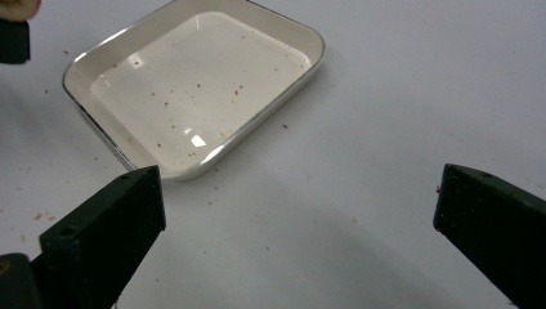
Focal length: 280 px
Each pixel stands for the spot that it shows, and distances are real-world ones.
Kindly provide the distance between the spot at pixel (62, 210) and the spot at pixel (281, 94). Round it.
about 0.15 meters
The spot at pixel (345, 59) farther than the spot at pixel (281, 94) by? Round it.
about 0.04 meters
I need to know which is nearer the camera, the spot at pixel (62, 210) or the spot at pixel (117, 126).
the spot at pixel (62, 210)
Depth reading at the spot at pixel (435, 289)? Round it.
about 0.12 meters
